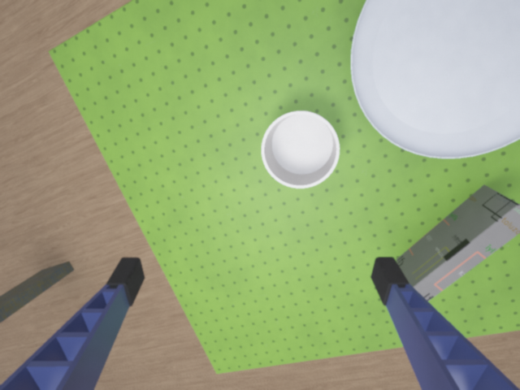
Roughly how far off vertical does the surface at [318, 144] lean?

90°.

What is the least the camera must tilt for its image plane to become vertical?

68°.

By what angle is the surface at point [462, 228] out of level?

90°.

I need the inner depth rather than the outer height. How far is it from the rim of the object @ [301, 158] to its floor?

4.7 centimetres.

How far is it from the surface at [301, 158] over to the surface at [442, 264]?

21.3 centimetres.

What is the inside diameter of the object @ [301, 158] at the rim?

8.7 centimetres.

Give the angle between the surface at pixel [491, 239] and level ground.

0°.

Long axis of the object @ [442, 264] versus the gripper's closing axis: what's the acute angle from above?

53°.

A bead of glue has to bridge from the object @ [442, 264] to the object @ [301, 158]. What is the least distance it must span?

16.4 centimetres.

